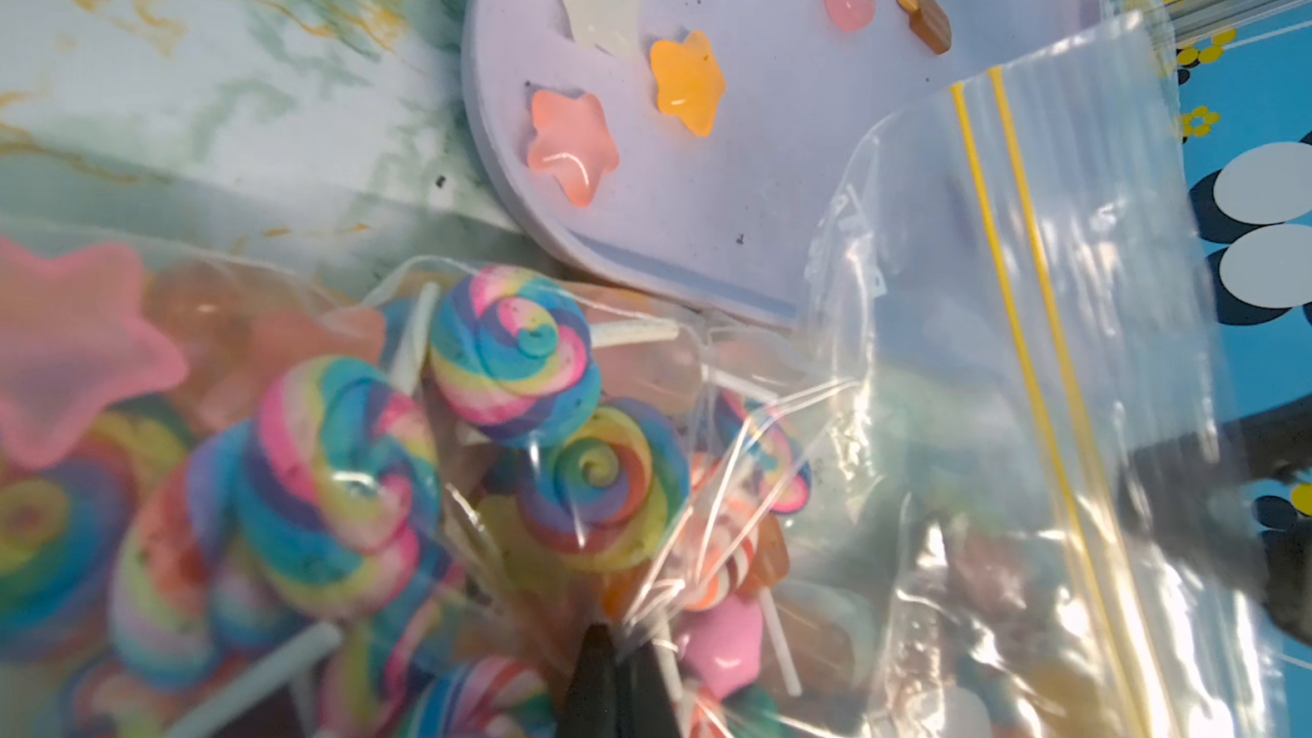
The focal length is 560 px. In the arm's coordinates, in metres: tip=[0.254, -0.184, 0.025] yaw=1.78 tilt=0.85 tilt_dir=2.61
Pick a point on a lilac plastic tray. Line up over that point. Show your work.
Lilac plastic tray: at (697, 225)
Going straight down, the gripper lands at: (553, 626)
Offset right in the image ≈ 0.037 m
Offset up in the image ≈ 0.081 m
Image right, in the arm's axes = (cos(yaw), sin(yaw)) = (cos(1.78), sin(1.78)) = (-0.208, 0.978)
Image up, in the arm's axes = (-sin(yaw), cos(yaw)) = (-0.978, -0.208)
Move = offset right · image right + offset up · image up = 0.037 · (-0.208, 0.978) + 0.081 · (-0.978, -0.208) = (-0.087, 0.019) m
New position = tip + move = (0.254, -0.184) + (-0.087, 0.019) = (0.167, -0.165) m
Length of the move = √((-0.087)² + 0.019²) = 0.089 m
Lined up to begin with (within 0.02 m)? 0.089 ≥ 0.02, so no
